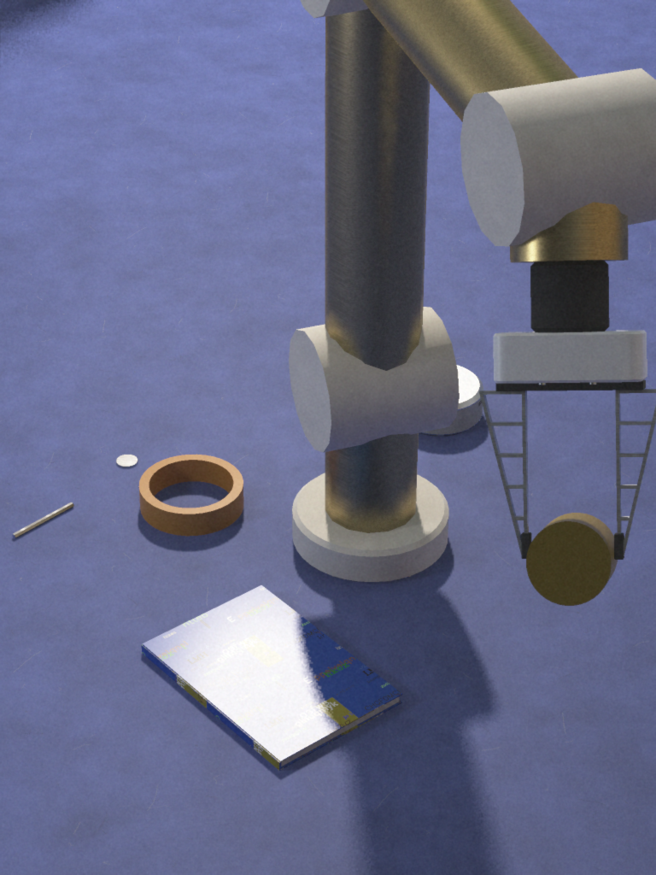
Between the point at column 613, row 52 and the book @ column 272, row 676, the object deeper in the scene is the point at column 613, row 52.
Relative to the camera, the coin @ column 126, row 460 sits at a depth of 1.97 m.
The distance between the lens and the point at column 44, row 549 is 1.86 m.
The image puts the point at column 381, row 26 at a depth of 1.57 m.
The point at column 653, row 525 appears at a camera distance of 1.89 m.
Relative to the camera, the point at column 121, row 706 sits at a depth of 1.69 m.
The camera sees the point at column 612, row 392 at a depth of 2.07 m.
